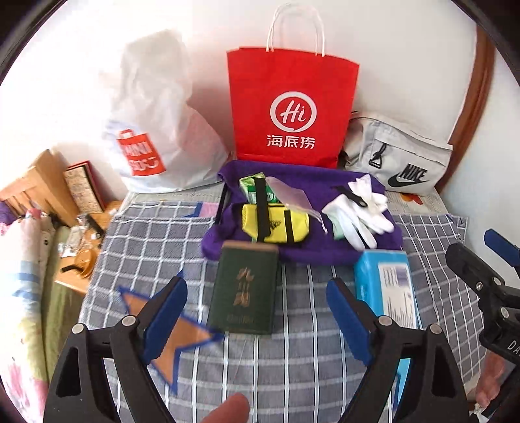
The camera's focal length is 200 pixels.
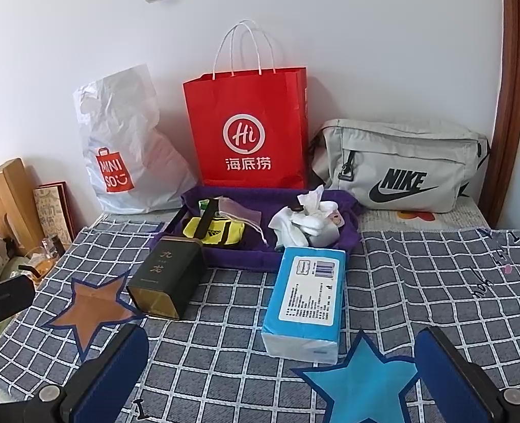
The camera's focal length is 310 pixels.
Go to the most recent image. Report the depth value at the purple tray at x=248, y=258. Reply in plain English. It's 494 millimeters away.
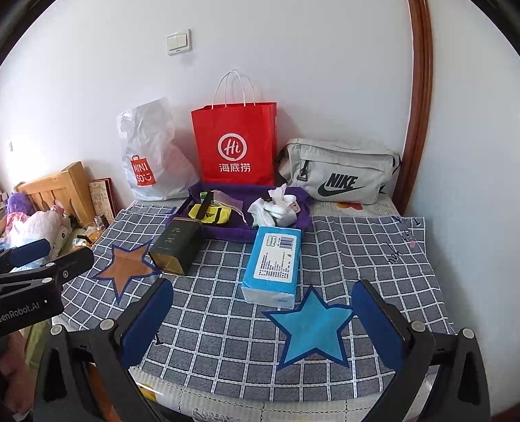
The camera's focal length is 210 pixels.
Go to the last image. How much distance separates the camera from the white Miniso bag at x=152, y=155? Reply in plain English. 531 millimeters.
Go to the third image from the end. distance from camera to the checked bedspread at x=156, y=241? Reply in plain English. Close to 342 millimeters.
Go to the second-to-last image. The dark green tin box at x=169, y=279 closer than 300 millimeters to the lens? no
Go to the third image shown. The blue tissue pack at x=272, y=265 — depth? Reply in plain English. Maybe 356 millimeters.
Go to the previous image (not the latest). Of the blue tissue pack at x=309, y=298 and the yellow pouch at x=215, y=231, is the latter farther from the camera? yes
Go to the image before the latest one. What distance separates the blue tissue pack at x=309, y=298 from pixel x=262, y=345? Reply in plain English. It's about 90 millimeters.
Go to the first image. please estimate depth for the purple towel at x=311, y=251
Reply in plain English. Somewhere near 322 millimeters.
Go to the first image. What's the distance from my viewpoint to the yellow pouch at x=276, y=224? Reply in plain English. Its depth is about 327 millimeters.
